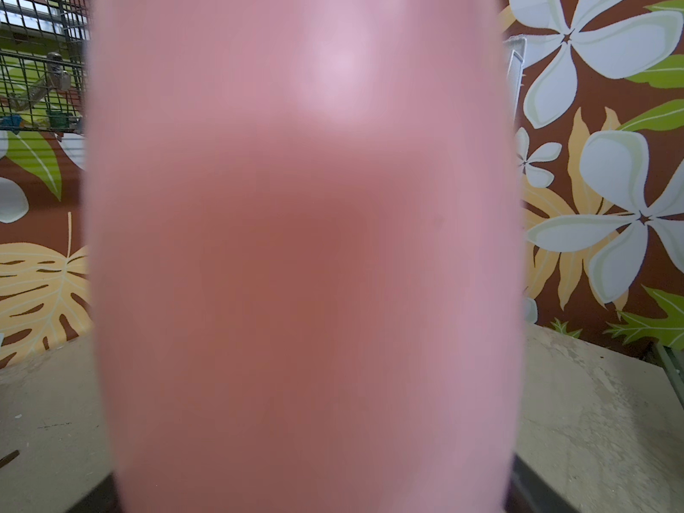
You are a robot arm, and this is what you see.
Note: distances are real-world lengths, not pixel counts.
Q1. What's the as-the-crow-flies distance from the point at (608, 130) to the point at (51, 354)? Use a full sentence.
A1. A string stretched from the point at (608, 130) to the point at (51, 354) would measure 0.857 meters.

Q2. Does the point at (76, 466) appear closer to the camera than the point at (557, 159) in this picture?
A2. yes

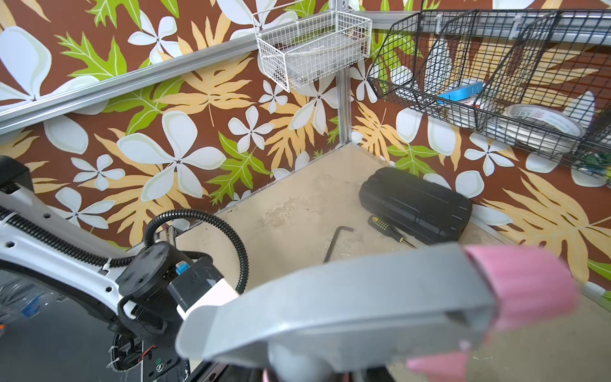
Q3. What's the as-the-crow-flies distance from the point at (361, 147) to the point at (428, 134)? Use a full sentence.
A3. A string stretched from the point at (361, 147) to the point at (428, 134) would measure 0.302 meters.

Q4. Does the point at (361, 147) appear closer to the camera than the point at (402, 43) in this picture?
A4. no

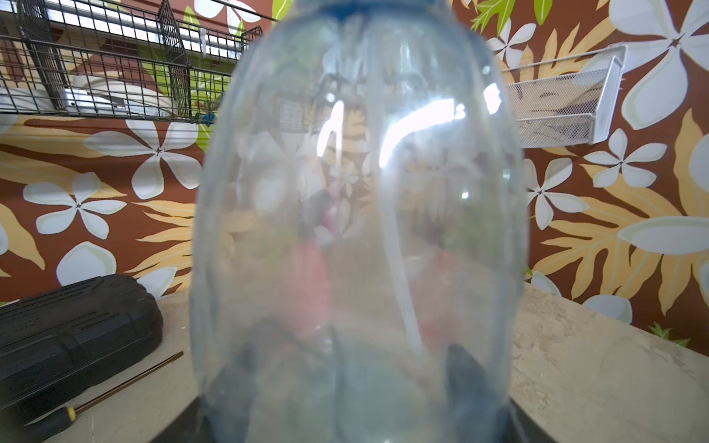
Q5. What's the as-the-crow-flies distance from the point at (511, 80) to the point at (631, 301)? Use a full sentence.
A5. A string stretched from the point at (511, 80) to the point at (631, 301) would measure 0.476 meters.

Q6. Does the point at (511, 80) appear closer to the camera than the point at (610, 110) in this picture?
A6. no

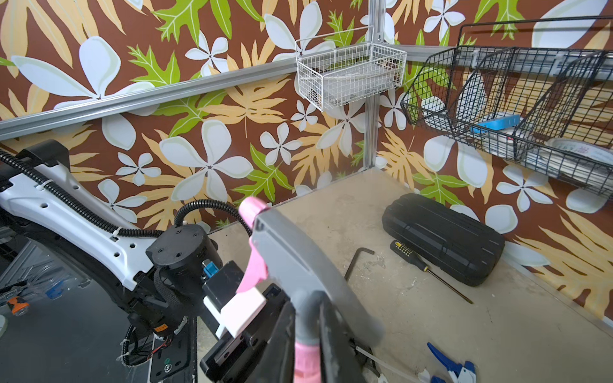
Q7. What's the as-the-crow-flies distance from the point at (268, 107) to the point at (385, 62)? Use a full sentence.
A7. A string stretched from the point at (268, 107) to the point at (385, 62) would measure 0.371 meters.

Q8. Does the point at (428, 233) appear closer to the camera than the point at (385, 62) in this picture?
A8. yes

